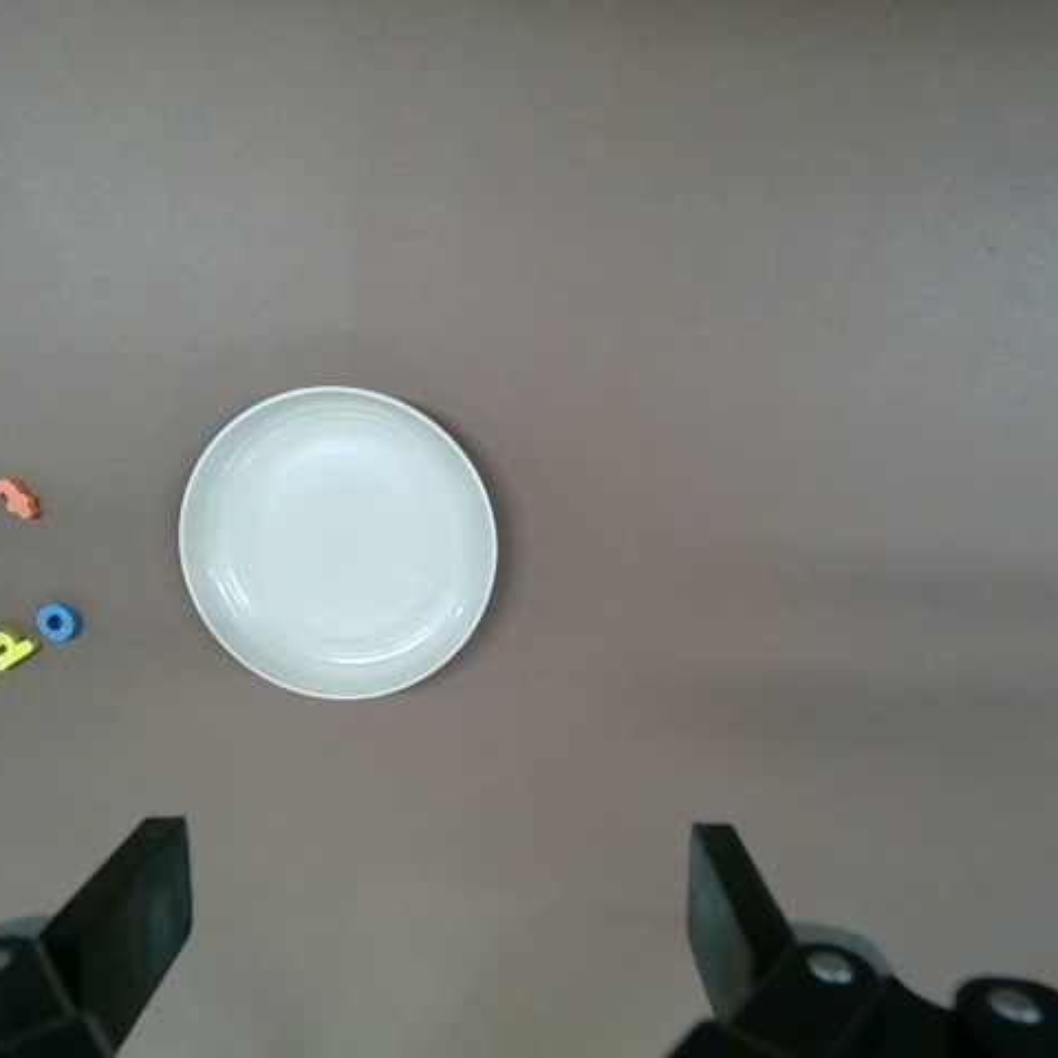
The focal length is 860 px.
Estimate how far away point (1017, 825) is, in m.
0.565
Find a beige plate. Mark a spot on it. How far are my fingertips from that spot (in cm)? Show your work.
Where the fingertips would meet: pixel (447, 843), depth ≈ 16.4 cm
Beige plate: pixel (338, 543), depth ≈ 55.0 cm
Ahead = object depth - fingertip depth = 55.0 - 16.4 = 38.6 cm
Right of the fingertips ≈ -9.6 cm
Down from the fingertips ≈ -5.3 cm
Distance = √(ahead² + right² + down²) = √(38.6² + (-9.6)² + (-5.3)²) = 40.1 cm
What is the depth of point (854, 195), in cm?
49.3
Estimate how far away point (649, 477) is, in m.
0.533
